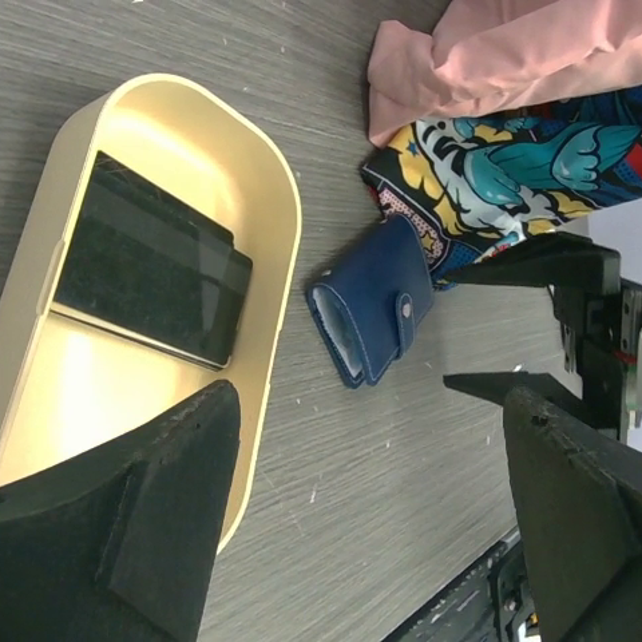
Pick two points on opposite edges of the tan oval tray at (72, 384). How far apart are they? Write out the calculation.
Real size ~ 10.6 cm
Edge pixels: (7, 280), (278, 332)
Apparent size = sqrt((278 - 7)**2 + (332 - 280)**2) = 276 px
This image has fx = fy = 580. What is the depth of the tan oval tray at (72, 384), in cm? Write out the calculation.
Depth = focal length * real size / apparent size = 580 * 10.6 / 276 = 22.3 cm
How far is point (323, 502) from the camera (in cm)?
34.4
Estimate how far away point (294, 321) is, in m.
0.33
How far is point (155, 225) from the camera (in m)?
0.24
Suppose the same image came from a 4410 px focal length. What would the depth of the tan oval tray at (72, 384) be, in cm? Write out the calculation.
Depth = focal length * real size / apparent size = 4410 * 10.6 / 276 = 169.4 cm
